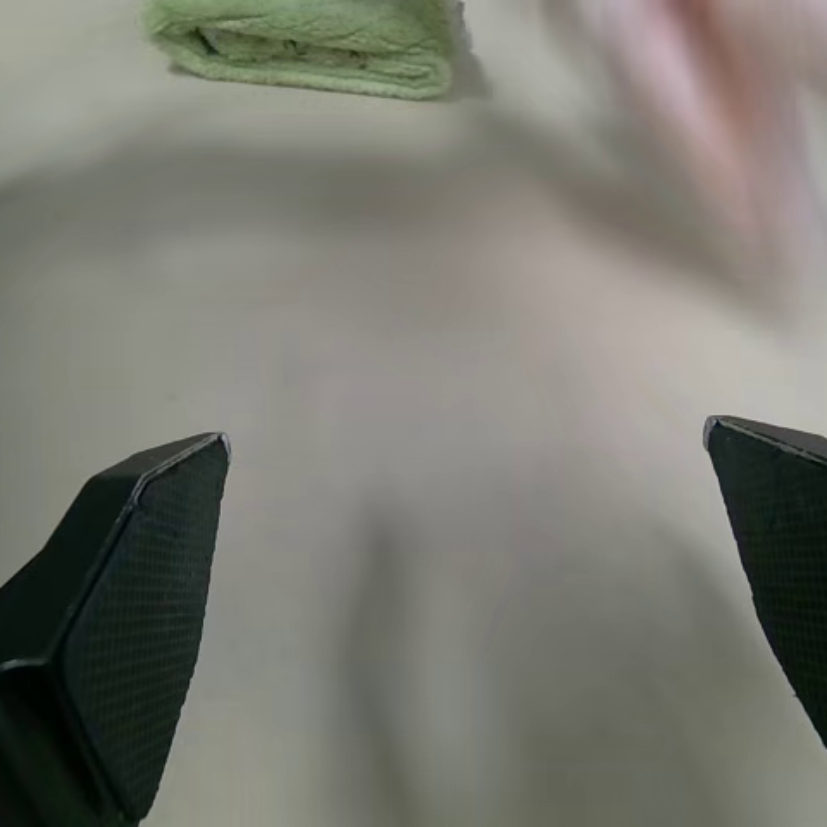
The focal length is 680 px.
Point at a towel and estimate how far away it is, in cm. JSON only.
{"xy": [366, 47], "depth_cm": 34.7}
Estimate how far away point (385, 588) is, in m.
0.164
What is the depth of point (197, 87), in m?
0.347
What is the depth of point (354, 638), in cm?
15.5
